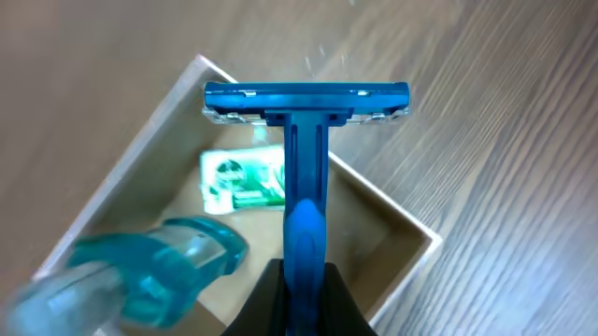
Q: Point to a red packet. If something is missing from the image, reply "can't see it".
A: can't see it
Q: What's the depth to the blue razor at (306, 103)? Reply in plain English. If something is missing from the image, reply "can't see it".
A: Roughly 7.7 centimetres from the viewpoint.
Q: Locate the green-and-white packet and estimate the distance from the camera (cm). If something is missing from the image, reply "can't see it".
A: (241, 179), 26.2 centimetres
